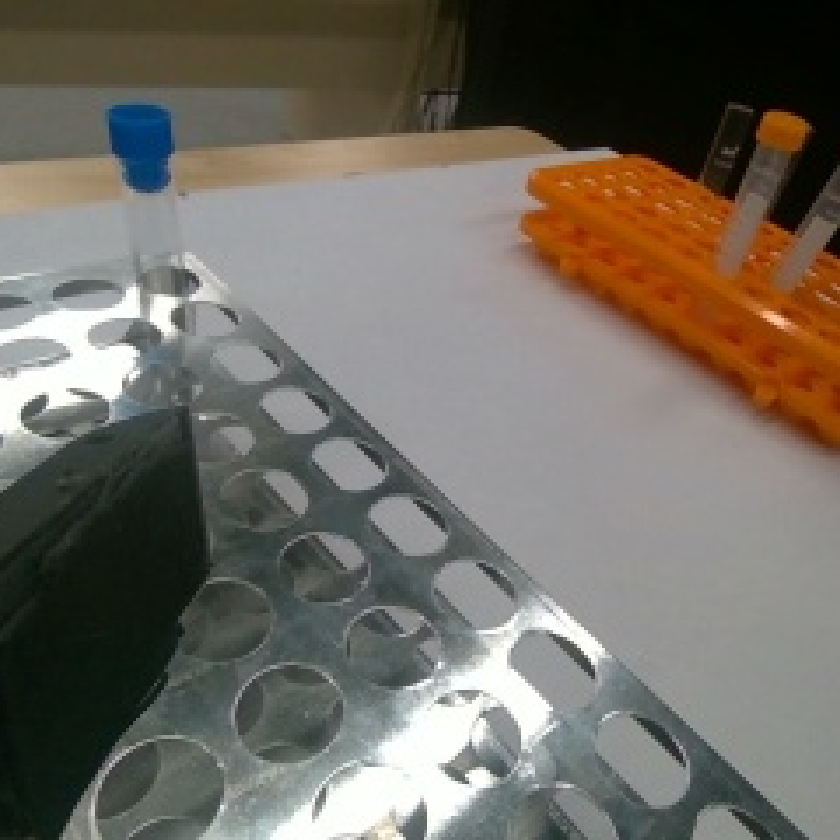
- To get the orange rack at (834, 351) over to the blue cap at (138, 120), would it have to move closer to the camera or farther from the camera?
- closer
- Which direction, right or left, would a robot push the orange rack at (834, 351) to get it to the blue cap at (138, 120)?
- left
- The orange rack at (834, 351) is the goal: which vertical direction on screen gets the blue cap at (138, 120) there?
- down
